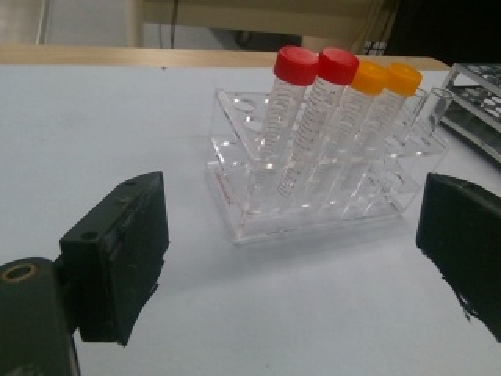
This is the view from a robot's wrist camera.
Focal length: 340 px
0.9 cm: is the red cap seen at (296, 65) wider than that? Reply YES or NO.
YES
